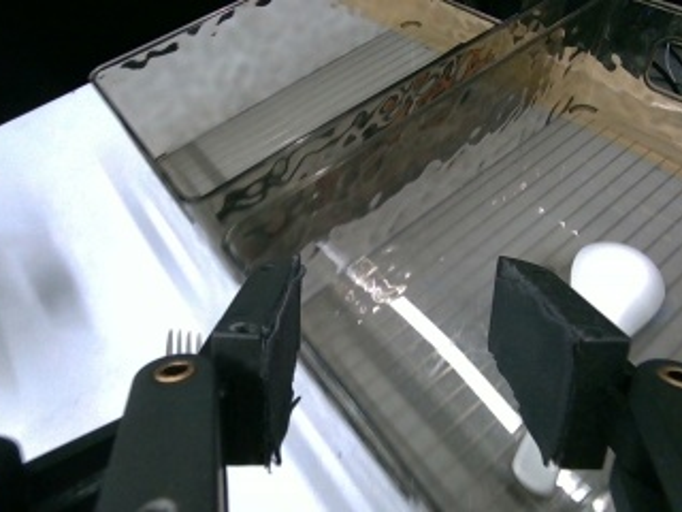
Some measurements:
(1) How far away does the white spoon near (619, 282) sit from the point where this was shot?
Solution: ~21.4 centimeters
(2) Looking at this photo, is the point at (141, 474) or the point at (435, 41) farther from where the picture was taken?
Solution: the point at (435, 41)
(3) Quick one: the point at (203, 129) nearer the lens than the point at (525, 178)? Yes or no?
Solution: no
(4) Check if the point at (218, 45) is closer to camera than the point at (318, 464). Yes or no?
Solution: no
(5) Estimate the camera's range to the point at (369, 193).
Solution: ~23.6 centimeters
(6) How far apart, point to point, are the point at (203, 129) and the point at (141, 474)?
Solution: ~33.9 centimeters
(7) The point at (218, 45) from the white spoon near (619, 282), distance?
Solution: ~29.0 centimeters
